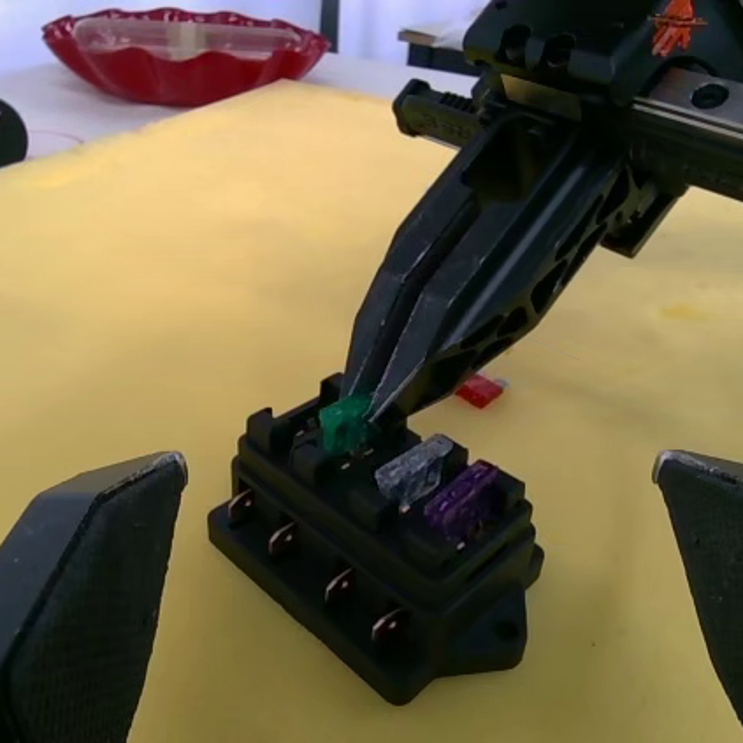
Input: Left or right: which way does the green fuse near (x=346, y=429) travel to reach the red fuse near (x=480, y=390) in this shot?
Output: right
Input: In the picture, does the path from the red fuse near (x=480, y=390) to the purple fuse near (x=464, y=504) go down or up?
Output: down
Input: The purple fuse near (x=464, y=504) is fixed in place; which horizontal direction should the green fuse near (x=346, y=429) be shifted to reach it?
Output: right
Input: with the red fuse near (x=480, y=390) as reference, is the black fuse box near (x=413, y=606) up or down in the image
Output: down
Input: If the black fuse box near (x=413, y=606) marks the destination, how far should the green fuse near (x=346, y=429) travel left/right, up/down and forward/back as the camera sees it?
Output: 1.3 cm to the right / 3.5 cm down / 1.3 cm back
